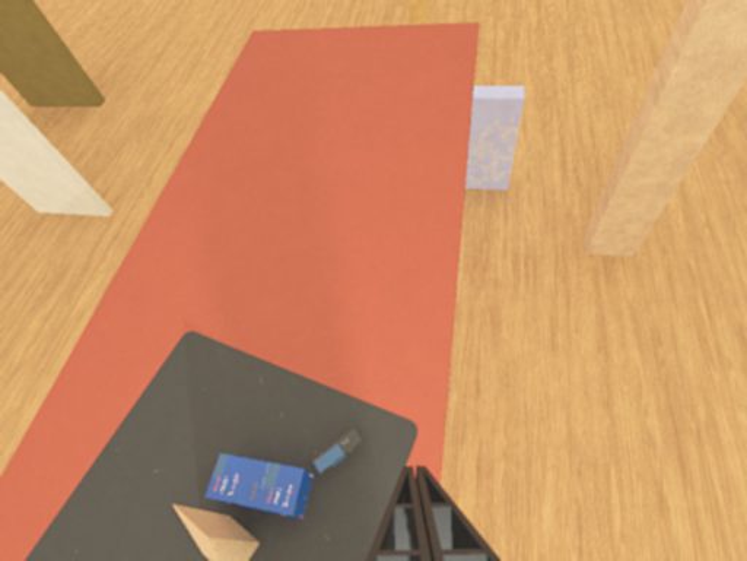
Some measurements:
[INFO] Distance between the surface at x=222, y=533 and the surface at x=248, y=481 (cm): 6.9
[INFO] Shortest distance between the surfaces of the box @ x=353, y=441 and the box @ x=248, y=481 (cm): 0.9
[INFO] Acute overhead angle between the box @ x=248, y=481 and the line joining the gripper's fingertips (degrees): 11
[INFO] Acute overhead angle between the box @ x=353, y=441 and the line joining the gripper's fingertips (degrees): 35
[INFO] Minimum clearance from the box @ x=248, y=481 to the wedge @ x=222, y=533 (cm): 1.3
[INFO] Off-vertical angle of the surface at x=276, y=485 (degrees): 90
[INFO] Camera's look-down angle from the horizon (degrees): 57
